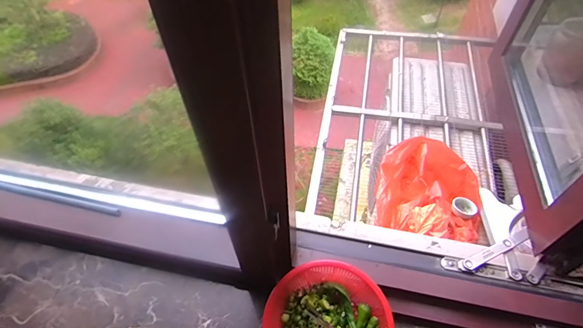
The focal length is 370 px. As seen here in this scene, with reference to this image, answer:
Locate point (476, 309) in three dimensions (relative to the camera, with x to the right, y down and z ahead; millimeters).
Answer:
(269, 211, 531)

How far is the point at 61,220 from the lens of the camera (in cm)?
62.0

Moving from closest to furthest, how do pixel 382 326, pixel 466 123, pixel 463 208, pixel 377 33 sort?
1. pixel 382 326
2. pixel 463 208
3. pixel 466 123
4. pixel 377 33

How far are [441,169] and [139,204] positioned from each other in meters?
0.769

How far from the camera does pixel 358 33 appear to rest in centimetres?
148.1

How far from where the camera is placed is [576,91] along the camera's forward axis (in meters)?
0.941

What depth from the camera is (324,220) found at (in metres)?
0.738

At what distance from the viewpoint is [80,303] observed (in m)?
0.585

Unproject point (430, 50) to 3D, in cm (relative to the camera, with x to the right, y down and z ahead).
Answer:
(53.4, -43.9, 141.0)

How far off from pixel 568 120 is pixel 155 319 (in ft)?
4.018

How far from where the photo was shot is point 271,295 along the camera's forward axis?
0.526 metres

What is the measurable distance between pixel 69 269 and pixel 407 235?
608 millimetres

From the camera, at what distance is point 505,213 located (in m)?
0.908

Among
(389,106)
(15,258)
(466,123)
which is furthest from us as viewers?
(389,106)

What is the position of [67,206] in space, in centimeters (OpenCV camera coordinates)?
(-39.2, 7.5, 64.1)

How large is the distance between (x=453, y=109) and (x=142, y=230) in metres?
1.045

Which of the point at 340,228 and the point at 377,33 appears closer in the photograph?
the point at 340,228

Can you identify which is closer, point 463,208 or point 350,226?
point 350,226

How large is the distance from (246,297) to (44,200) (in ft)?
1.311

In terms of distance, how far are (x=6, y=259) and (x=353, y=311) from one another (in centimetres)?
58.9

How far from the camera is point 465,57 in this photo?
1.375 m

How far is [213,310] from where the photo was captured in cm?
57.2

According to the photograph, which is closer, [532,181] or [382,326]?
[382,326]
